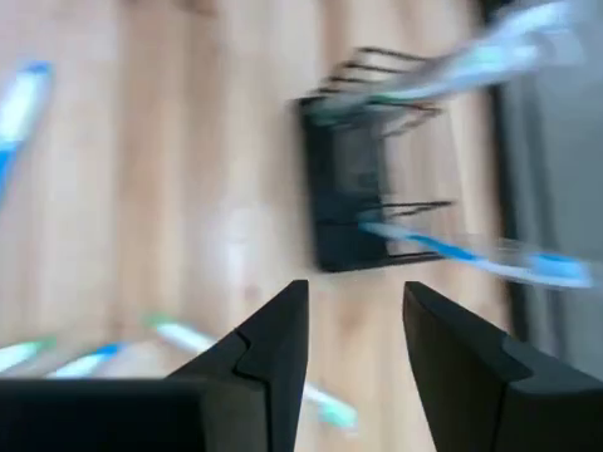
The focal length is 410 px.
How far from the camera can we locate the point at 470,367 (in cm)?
6.7

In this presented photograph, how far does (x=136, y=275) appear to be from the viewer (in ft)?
0.964

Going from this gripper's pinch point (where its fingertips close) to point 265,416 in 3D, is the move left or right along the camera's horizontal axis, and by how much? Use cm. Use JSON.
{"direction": "left", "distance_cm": 2.0}

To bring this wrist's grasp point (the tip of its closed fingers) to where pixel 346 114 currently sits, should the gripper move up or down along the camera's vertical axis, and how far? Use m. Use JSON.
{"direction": "up", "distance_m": 0.104}

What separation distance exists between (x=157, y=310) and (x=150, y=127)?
0.137 meters

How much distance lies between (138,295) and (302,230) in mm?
139

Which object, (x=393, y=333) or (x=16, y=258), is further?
(x=393, y=333)

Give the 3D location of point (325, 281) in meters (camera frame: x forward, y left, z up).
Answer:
(0.358, -0.022, -0.049)

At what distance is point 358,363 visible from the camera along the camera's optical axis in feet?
1.180

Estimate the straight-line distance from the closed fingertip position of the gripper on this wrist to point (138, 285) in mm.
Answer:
227

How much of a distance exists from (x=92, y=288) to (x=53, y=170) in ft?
0.275

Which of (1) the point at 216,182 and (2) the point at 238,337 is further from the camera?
(1) the point at 216,182

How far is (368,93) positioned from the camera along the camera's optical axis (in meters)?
0.292

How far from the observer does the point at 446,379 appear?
7.7 centimetres

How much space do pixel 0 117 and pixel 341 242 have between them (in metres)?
0.254

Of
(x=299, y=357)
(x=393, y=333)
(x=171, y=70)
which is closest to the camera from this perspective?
(x=299, y=357)

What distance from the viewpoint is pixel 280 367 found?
0.218 feet

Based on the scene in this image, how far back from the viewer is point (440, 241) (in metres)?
0.292

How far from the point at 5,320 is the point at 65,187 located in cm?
9.1

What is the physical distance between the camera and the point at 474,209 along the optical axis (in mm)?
449

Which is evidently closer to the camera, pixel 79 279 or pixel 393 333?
pixel 79 279

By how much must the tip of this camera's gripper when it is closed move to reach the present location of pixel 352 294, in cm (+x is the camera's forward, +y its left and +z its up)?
(25.9, -3.1, -4.3)

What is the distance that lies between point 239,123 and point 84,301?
0.178 metres

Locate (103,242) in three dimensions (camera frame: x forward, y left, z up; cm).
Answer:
(28.8, 13.7, -1.2)

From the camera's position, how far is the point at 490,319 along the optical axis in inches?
17.20

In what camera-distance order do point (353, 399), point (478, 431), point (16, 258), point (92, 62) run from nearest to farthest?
point (478, 431), point (16, 258), point (92, 62), point (353, 399)

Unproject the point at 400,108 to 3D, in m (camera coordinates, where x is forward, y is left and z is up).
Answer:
(0.291, -0.071, 0.084)
